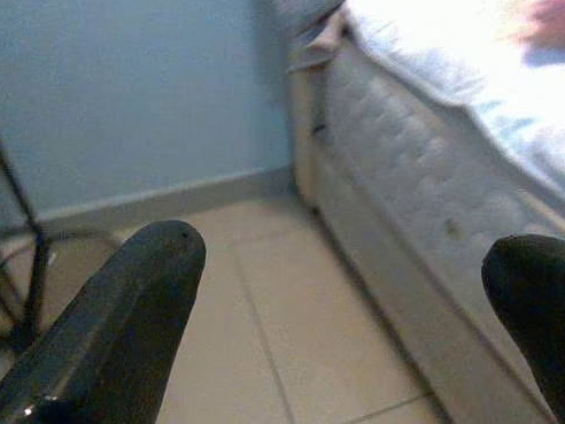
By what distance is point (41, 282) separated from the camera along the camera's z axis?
1.043m

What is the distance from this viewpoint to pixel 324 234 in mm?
1157

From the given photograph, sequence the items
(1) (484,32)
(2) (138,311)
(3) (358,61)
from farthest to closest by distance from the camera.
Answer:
1. (3) (358,61)
2. (1) (484,32)
3. (2) (138,311)

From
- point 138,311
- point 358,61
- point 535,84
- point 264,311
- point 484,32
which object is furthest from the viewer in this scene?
point 264,311

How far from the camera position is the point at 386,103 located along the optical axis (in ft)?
2.419

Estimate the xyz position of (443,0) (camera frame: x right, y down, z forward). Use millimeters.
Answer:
(270, -353, 767)

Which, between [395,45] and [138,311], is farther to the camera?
[395,45]

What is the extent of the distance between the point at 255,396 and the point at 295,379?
7.9 cm

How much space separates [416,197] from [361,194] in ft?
0.697

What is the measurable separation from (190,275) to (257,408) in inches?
32.44

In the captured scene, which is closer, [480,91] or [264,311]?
[480,91]

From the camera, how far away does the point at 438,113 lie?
0.612m

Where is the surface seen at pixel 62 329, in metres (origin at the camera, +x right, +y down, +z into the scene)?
(-0.030, 0.016, 0.066)

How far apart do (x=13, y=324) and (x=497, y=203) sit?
2.913 ft

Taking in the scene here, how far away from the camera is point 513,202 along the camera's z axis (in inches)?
19.54

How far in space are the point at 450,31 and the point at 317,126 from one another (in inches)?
19.26

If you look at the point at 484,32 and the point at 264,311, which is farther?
the point at 264,311

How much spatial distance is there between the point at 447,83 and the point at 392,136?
0.149 m

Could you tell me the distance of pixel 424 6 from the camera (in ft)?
2.480

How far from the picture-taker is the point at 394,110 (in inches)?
28.19

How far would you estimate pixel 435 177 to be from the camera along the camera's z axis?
24.89 inches

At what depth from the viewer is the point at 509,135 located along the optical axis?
50.2 centimetres

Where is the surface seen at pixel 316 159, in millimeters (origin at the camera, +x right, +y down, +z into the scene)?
(81, -125, 1114)
